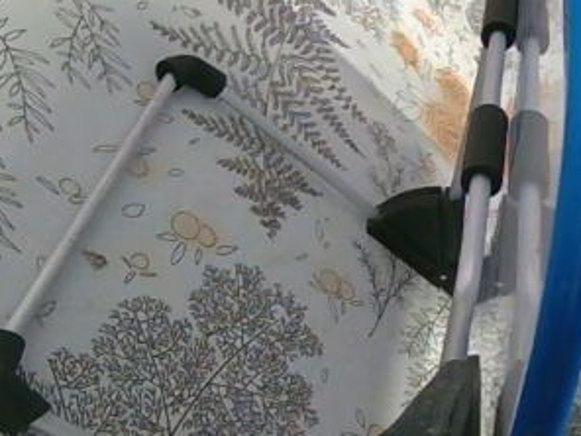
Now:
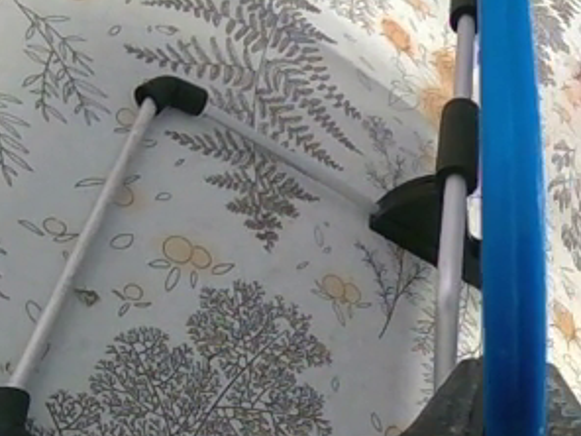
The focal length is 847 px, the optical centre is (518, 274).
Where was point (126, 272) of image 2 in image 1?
[135, 240]
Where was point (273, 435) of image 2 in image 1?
[263, 418]
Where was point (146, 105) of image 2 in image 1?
[166, 80]
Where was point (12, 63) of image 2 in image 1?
[42, 23]
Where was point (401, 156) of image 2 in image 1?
[402, 164]
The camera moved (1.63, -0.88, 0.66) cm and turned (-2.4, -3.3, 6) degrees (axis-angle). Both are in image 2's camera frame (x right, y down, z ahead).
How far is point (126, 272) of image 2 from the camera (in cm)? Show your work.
Same point in image 1: (135, 240)
Lens distortion: small
Without the rotation = (135, 240) rotated by (2.4, 3.3, -6) degrees = (188, 243)
Disparity in x = 188 - 126 = 62 px
Pixels from centre = 188 - 518 = -330 px
Depth = (focal length * move right - pixels from centre * move ahead) / disparity = (847 * 1.63 - (-330) * 0.66) / 62 = (1380.61 - (-217.8)) / 62 = 1598.41 / 62 = 25.8 cm
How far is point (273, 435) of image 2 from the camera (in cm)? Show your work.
Same point in image 1: (263, 418)
Lens distortion: small
Without the rotation = (263, 418) rotated by (2.4, 3.3, -6) degrees = (331, 403)
Disparity in x = 331 - 273 = 58 px
Pixels from centre = 331 - 518 = -187 px
Depth = (focal length * move right - pixels from centre * move ahead) / disparity = (847 * 1.63 - (-187) * 0.66) / 58 = (1380.61 - (-123.42)) / 58 = 1504.03 / 58 = 25.9 cm
